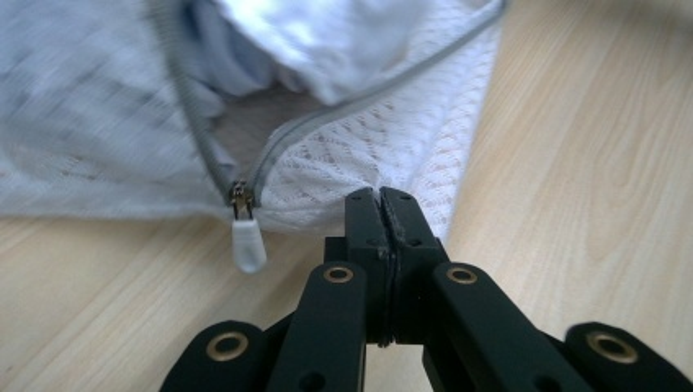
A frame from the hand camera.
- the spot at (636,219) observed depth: 18 cm
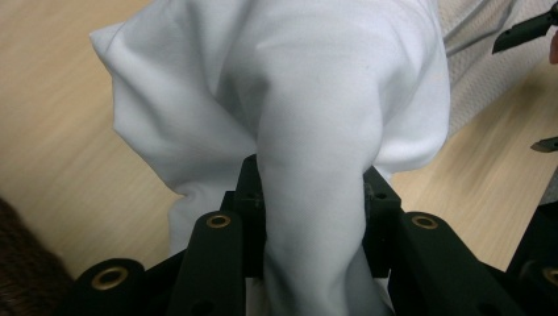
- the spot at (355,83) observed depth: 7 cm
